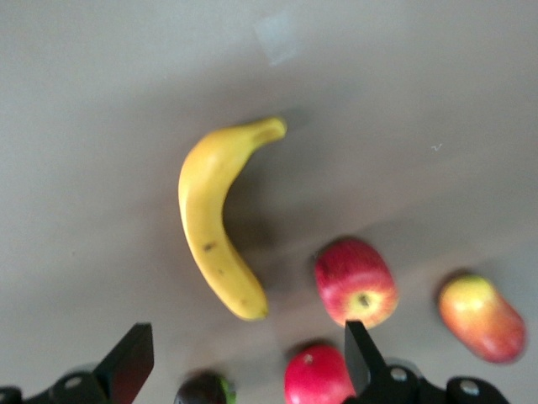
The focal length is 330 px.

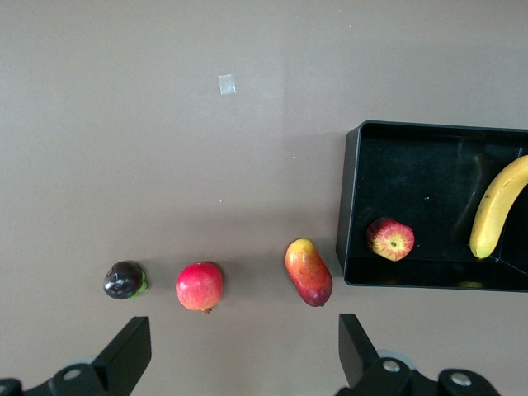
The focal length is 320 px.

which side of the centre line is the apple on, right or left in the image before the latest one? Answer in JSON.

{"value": "right"}

